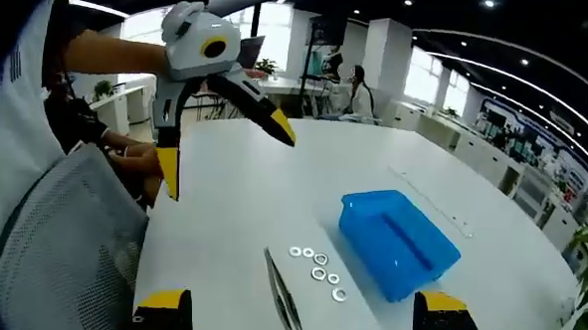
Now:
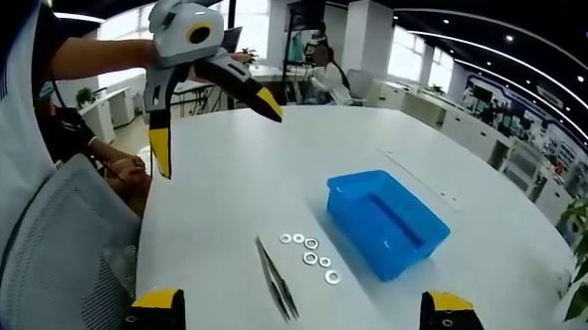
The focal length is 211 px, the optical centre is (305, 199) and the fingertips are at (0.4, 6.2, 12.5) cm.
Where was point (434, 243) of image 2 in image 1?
[443, 266]
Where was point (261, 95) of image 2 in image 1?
[274, 118]
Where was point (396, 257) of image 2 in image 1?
[405, 279]
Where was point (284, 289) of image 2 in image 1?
[290, 303]
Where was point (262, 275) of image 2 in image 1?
[268, 287]
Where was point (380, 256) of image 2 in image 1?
[389, 277]
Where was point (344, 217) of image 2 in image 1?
[356, 234]
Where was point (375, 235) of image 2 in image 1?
[385, 254]
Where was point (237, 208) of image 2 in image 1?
[247, 217]
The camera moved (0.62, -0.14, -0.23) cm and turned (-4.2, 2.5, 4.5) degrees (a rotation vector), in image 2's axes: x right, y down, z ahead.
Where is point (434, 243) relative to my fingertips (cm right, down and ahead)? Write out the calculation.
Match in image 1: (443, 266)
Lens distortion: too large to triangulate
Depth ≈ 22.6 cm
Right of the camera ≈ 16.3 cm
Down from the camera ≈ 5.5 cm
From the fingertips = (right, down, depth) − fingertips = (16.3, 5.5, 22.6) − (0.4, 6.2, 12.5) = (15.9, -0.7, 10.1) cm
If I closed now, would that point be between the fingertips? no
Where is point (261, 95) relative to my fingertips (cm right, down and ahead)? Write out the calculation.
Match in image 1: (274, 118)
Lens distortion: too large to triangulate
Depth ≈ 22.2 cm
Right of the camera ≈ -5.2 cm
Down from the camera ≈ -12.2 cm
From the fingertips = (right, down, depth) − fingertips = (-5.2, -12.2, 22.2) − (0.4, 6.2, 12.5) = (-5.6, -18.4, 9.7) cm
If I closed now, would that point be between the fingertips? no
